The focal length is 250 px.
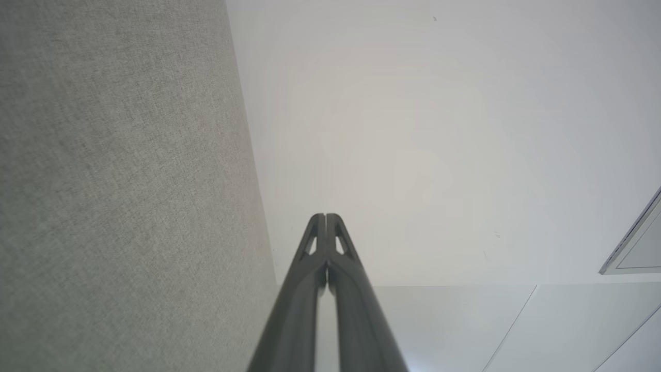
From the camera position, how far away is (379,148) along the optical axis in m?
0.569

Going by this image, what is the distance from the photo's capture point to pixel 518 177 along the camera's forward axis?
55.1 cm

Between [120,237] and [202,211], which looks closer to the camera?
[120,237]

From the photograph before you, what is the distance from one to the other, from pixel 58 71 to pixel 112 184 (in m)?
0.066

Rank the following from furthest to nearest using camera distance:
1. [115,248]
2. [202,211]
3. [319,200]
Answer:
[319,200], [202,211], [115,248]

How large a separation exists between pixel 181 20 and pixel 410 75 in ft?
1.292

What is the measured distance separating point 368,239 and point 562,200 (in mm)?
468

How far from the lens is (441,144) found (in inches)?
21.31

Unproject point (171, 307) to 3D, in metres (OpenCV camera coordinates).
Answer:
(-0.129, 0.107, 0.202)

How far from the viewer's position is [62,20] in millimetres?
121

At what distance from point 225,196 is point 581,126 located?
649 millimetres

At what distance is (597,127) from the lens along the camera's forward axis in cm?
47.4

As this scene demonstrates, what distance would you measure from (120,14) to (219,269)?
24.1 centimetres

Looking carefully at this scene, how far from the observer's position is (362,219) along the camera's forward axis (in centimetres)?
67.3

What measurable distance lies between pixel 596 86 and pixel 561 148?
125mm

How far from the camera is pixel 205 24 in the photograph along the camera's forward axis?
0.266 metres

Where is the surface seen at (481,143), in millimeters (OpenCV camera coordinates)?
(318, -67, 526)

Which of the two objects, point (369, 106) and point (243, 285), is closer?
point (243, 285)

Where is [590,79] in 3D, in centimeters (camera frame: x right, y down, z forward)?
(46.8, -17.3, 43.1)

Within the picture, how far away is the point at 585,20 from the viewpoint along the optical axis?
0.401m

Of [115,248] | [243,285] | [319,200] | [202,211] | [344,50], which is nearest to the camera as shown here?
[115,248]

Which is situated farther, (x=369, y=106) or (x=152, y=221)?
(x=369, y=106)

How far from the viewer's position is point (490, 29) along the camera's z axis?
0.416 meters
